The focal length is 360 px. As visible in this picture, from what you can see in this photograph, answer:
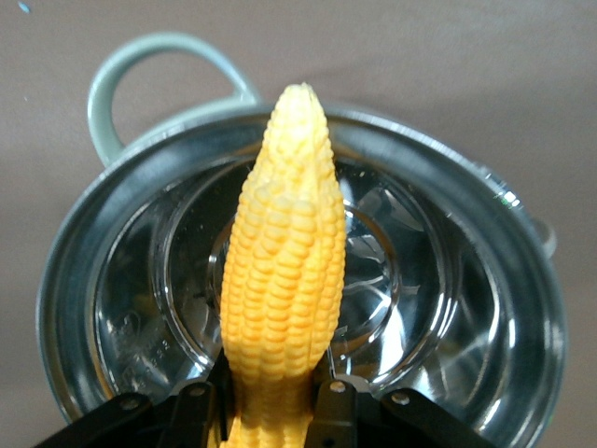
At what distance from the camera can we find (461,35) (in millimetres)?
232

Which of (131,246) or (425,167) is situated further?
(131,246)

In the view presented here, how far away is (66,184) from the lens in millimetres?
278

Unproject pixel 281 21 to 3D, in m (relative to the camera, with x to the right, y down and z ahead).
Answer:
(-0.013, -0.134, 0.237)

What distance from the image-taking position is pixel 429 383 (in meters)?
0.208

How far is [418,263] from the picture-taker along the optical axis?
225mm

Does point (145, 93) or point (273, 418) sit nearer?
point (273, 418)

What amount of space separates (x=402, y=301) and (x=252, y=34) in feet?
0.666

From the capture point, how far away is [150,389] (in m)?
0.205

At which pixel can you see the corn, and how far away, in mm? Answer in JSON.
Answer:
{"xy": [284, 271], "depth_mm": 114}

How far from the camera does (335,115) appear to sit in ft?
0.413

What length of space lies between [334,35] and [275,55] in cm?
4.1

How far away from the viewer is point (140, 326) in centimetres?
21.1

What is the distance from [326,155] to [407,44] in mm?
167

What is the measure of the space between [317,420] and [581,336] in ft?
1.007

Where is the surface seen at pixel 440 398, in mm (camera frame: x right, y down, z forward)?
(77, 95, 198)

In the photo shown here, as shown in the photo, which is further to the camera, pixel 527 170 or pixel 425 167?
pixel 527 170

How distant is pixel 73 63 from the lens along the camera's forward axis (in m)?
0.251
